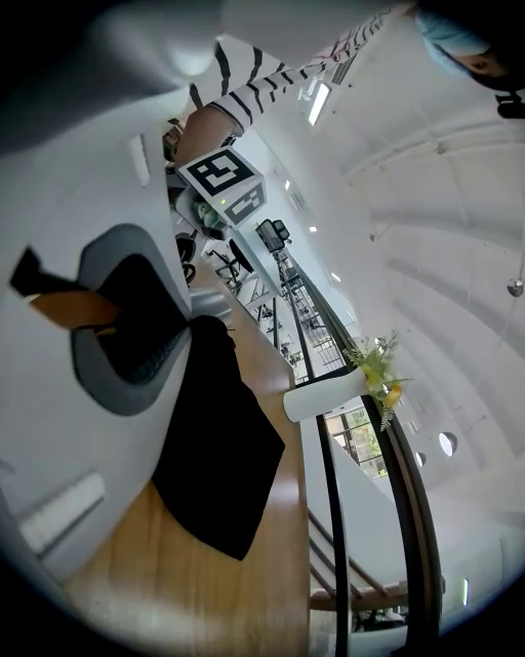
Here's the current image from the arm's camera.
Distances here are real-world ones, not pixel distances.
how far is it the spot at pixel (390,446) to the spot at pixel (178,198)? Roughly 64.3 cm
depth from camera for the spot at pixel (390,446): Roughly 29.0 cm
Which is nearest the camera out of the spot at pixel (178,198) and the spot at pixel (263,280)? The spot at pixel (178,198)
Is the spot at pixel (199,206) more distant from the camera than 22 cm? No
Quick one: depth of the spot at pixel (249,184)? Roughly 11.9 cm
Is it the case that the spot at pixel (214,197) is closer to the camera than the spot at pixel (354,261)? Yes
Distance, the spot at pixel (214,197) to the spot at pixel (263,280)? Roughly 108.1 cm
